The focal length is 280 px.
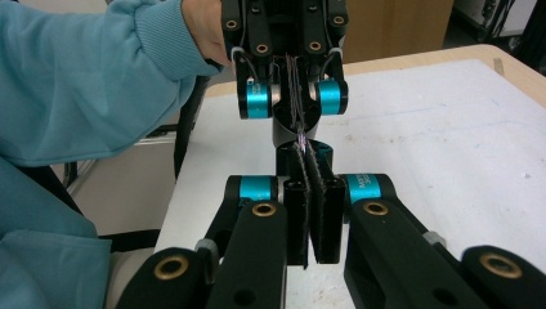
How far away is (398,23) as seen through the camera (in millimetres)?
1859

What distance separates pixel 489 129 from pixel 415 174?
13.4 cm

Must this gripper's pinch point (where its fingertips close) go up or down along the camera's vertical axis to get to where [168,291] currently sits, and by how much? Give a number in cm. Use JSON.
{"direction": "down", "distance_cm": 1.8}

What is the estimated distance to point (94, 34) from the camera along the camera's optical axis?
0.796ft

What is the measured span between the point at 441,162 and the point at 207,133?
340 millimetres

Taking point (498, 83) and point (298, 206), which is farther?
point (498, 83)

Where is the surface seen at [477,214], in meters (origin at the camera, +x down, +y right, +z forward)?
(0.061, 0.205, 0.279)

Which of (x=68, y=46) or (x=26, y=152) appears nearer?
(x=68, y=46)

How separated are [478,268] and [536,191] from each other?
1.083 ft

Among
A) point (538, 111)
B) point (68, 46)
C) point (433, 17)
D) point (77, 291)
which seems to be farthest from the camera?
point (433, 17)

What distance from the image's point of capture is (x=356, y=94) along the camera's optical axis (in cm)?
47.8

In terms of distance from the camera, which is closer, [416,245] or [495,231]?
[416,245]

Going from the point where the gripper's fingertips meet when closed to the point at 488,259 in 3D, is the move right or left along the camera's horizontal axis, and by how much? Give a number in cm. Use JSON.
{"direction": "right", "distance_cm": 3.4}

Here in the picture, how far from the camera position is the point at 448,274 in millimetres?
51

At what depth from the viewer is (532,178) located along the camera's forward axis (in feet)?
0.983

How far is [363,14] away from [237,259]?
80.57 inches

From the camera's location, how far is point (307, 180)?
8.9 centimetres

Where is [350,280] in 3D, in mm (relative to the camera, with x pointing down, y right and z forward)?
(34, 21, 76)

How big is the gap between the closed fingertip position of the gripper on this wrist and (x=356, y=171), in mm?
260

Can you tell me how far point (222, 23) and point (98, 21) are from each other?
0.168 meters

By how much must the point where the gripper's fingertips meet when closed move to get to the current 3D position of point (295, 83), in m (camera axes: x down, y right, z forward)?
(-0.041, 0.002, 0.025)

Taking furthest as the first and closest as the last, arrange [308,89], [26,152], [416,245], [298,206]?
1. [26,152]
2. [308,89]
3. [298,206]
4. [416,245]

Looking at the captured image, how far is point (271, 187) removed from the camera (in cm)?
9.2

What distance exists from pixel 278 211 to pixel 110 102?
23.2cm

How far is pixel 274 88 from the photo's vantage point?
0.443 feet

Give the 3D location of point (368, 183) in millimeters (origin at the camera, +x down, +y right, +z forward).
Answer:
(9, 30, 86)

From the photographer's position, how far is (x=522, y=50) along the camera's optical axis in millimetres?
1223
